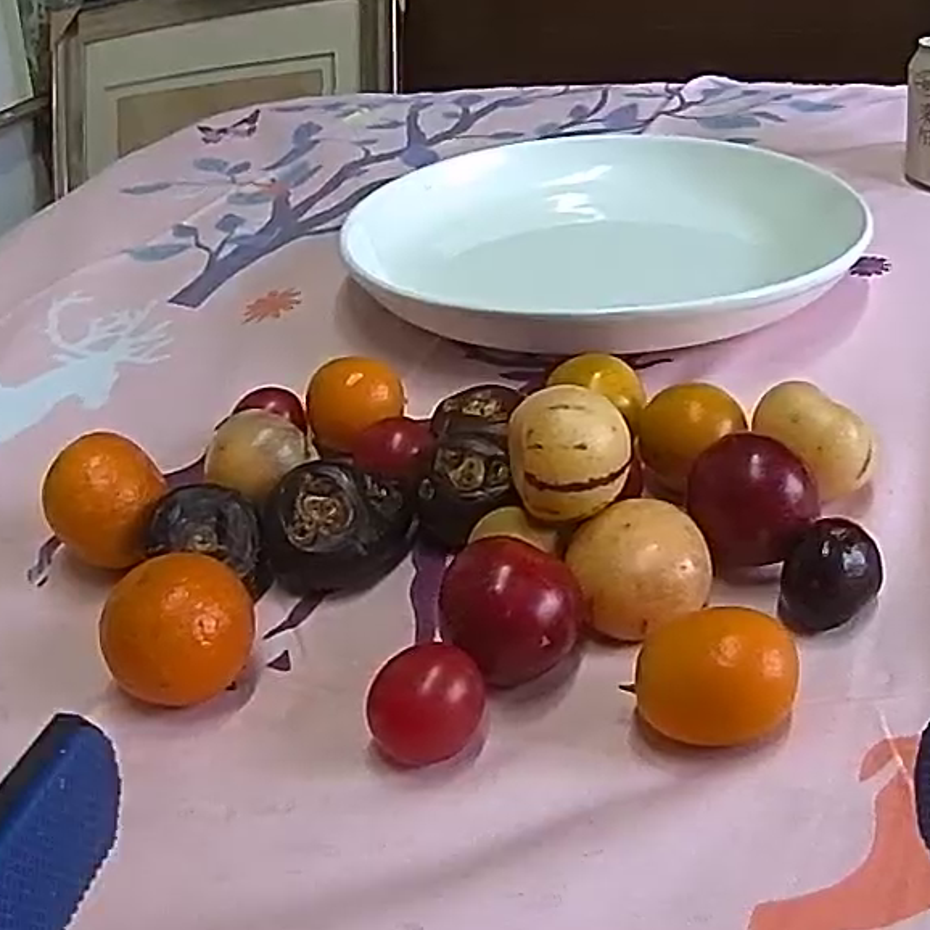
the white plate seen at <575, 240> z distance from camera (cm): 51.4
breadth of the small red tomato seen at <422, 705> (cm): 3.0
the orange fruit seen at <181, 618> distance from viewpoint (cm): 25.5
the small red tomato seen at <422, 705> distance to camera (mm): 236
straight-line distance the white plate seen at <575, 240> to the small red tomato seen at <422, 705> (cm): 33.0
